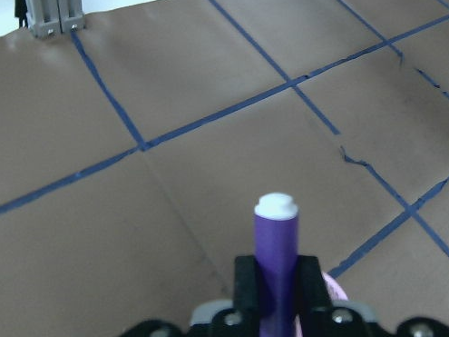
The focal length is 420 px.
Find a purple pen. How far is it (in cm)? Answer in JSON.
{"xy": [276, 212], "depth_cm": 14.2}
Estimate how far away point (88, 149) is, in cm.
47.7
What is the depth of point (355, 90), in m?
0.647
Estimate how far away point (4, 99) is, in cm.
49.2
